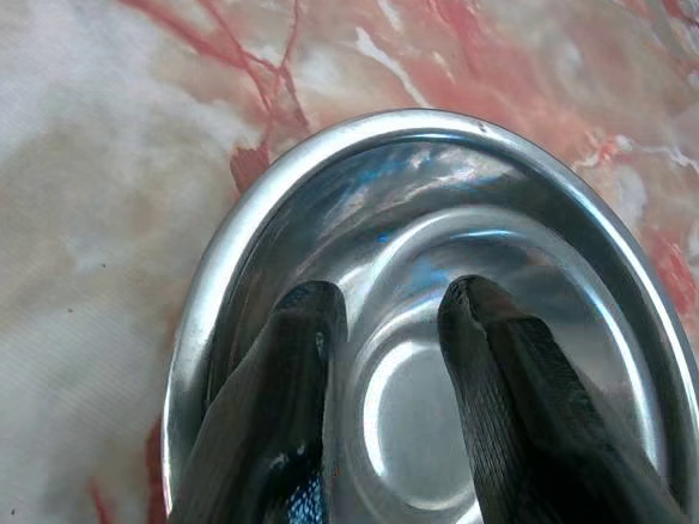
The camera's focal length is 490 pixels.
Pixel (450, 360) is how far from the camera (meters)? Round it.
0.10 meters

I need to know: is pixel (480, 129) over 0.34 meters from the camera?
no

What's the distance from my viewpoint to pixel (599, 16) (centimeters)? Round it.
32 centimeters

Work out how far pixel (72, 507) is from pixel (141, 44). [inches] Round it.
5 inches

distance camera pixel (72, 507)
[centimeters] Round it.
11 centimeters

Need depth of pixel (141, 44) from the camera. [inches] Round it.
6 inches

